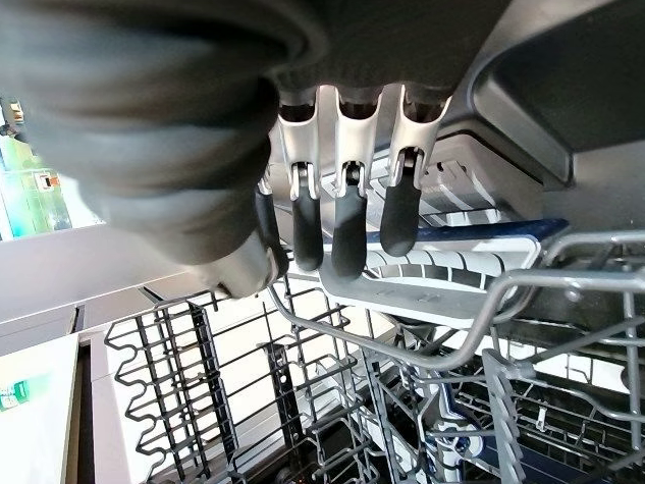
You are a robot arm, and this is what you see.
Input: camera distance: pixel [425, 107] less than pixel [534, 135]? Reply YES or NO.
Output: YES
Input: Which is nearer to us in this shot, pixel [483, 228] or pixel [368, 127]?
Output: pixel [368, 127]
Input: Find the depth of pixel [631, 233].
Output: approx. 12.4 cm
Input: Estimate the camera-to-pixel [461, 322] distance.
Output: approx. 15.1 cm
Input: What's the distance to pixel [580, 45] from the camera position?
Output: approx. 10.4 cm
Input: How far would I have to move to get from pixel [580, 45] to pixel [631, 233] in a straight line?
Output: approx. 7.0 cm
